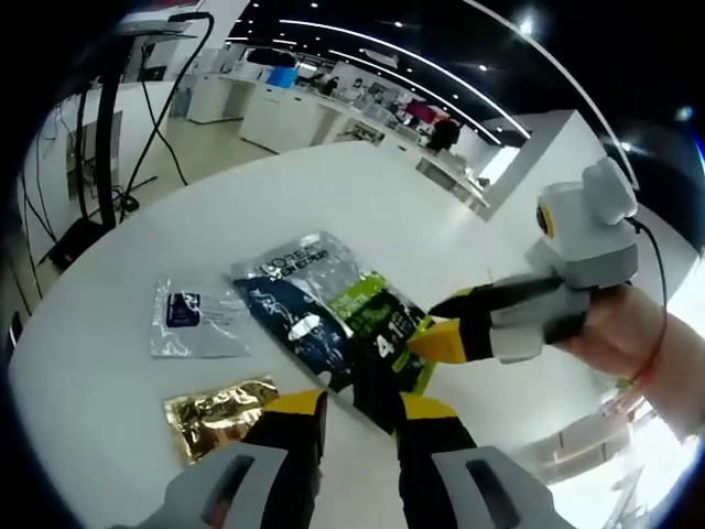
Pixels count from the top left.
The distance from the camera to the surface at (x=414, y=170) is 80.1 cm.
In this image, the depth of the surface at (x=292, y=337) is roughly 13.7 cm.
Of the surface at (x=446, y=216) and the surface at (x=190, y=248), the one with the larger depth is the surface at (x=446, y=216).
